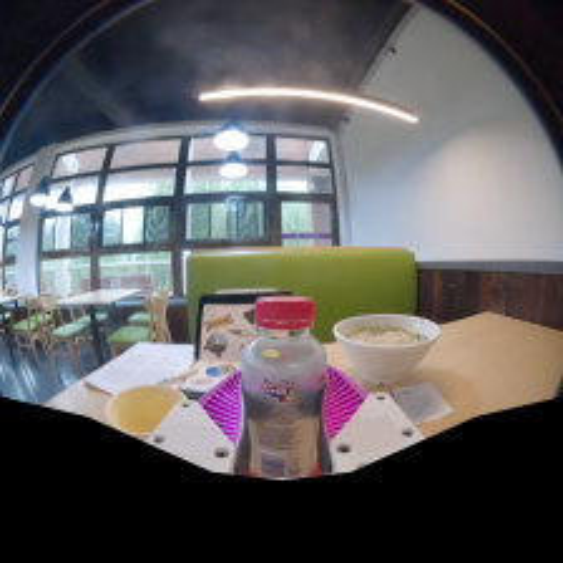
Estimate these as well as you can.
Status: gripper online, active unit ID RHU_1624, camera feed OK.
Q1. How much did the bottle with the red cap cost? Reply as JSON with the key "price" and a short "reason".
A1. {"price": null, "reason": "The photo doesn't show what the bottle cost, so I can't tell."}

Q2. Tell me the distance from the viewpoint to the cup @ (144,408). Give it in mm. Reply in plain English.
A2. Somewhere near 175 millimetres.

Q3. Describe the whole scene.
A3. This looks like a casual eating place with large windows, hanging lamps and a green bench. In front is a table with a red-capped bottle, a white bowl of food, a yellowish bowl or cup, and some papers. More tables and chairs with green seats are on the left.

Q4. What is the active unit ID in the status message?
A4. The active unit ID is RHU_1624.

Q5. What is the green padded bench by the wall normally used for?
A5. Sitting on.

